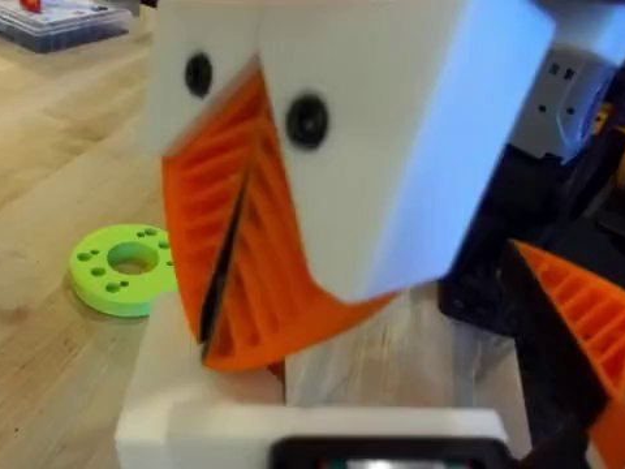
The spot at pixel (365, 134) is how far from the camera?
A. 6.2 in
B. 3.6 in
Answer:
B
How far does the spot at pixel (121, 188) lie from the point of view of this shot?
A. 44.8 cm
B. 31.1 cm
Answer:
A
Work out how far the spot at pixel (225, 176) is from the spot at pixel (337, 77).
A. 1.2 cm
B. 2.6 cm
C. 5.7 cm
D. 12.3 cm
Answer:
C
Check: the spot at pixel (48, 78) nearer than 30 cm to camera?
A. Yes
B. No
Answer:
B
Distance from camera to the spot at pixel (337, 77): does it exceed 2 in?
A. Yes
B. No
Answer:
A
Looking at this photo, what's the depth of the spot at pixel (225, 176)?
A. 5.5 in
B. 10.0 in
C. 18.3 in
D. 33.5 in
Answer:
A
